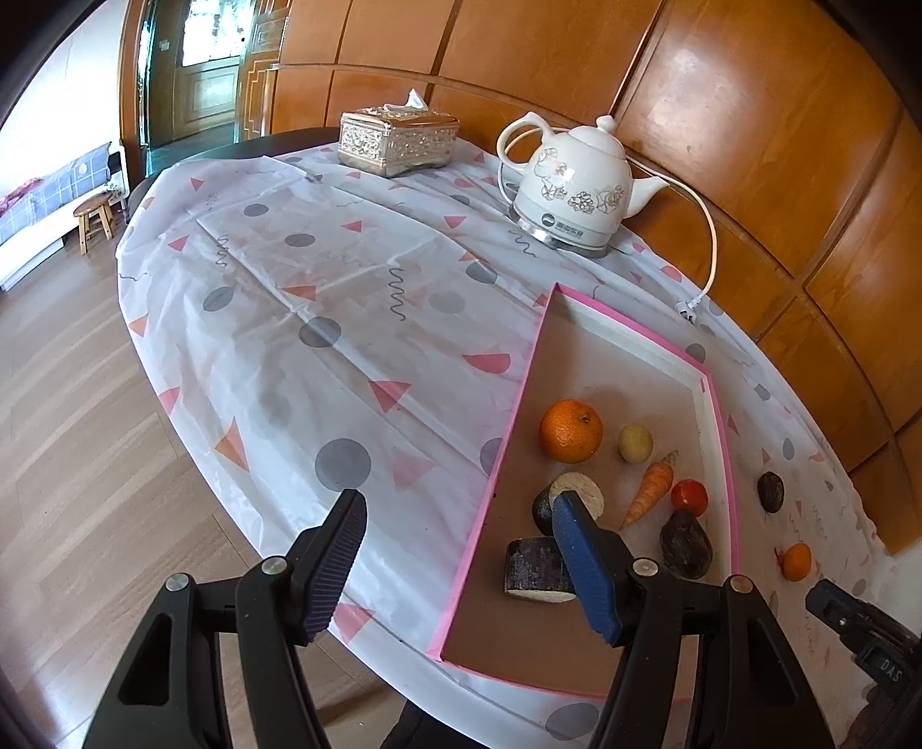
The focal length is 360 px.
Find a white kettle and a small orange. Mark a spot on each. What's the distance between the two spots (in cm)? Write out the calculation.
White kettle: pixel (577, 188), depth ≈ 35.3 cm
Small orange: pixel (571, 430), depth ≈ 19.3 cm
Offset across the image ≈ 28.4 cm
Depth offset = 35.3 − 19.3 = 16.0 cm
Distance = √(offset across the image² + depth offset²) = √(28.4² + 16.0²) = 32.6 cm
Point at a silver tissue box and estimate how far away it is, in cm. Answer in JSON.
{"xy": [385, 142], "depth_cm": 39.2}
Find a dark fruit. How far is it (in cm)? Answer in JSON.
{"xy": [683, 539], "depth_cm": 17.3}
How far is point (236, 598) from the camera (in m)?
0.057
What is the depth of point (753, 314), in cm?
40.5
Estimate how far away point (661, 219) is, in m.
0.434
